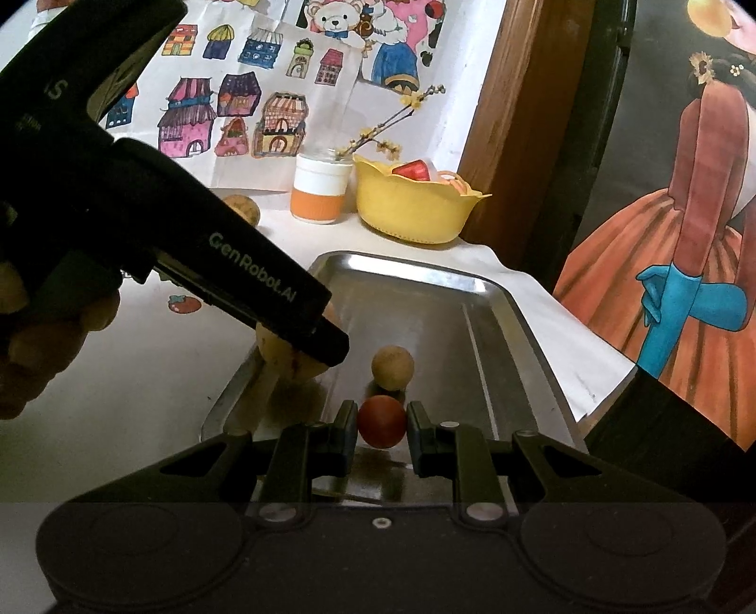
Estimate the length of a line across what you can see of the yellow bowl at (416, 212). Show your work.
Real size ~ 16.6 cm
Opposite edges: (356, 189), (466, 220)
Apparent size = sqrt((466 - 356)**2 + (220 - 189)**2) = 114 px
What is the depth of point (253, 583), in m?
0.04
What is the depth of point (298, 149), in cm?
47.4
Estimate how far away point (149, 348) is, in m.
0.19
